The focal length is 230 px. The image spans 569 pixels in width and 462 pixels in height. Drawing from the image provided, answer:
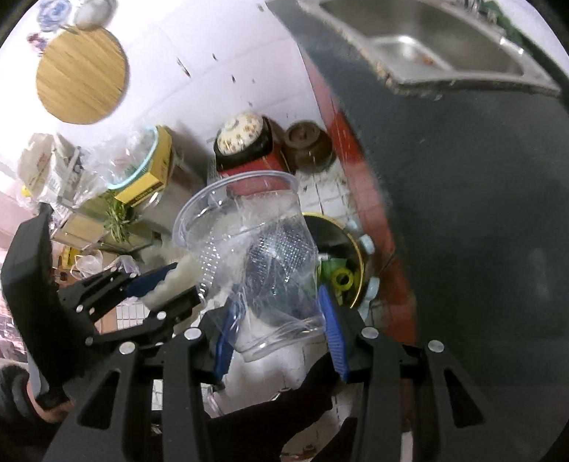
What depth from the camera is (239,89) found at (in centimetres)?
79.5

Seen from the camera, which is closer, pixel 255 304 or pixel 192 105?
pixel 255 304

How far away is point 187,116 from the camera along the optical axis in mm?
863

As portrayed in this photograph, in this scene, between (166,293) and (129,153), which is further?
(129,153)

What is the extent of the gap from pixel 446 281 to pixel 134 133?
0.954 meters

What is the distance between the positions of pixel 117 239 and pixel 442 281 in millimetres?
1103

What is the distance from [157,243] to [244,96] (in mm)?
989

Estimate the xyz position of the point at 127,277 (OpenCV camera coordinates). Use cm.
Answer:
(-14.3, 4.1, 16.7)

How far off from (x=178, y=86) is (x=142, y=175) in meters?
0.392

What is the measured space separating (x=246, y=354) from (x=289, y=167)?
1007 mm

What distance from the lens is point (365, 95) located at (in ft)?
0.591

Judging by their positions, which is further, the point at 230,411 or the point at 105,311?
the point at 230,411

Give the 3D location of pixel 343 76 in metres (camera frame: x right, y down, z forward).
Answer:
(0.064, -0.168, 0.198)

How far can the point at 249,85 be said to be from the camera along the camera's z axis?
0.788 m

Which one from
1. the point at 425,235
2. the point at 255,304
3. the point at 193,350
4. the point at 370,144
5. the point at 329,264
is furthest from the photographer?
the point at 329,264

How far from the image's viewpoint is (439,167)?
13.8 centimetres

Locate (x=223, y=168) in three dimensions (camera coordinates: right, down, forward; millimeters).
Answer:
(-256, -266, 911)

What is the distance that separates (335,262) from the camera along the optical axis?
57.9 cm

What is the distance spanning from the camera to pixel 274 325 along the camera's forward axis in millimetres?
99

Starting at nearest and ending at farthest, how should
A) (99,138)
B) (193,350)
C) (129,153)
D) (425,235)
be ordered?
(193,350), (425,235), (129,153), (99,138)

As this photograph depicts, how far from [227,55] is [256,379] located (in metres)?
1.314

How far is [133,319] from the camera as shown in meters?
1.170

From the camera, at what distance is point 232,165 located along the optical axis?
88.4 centimetres
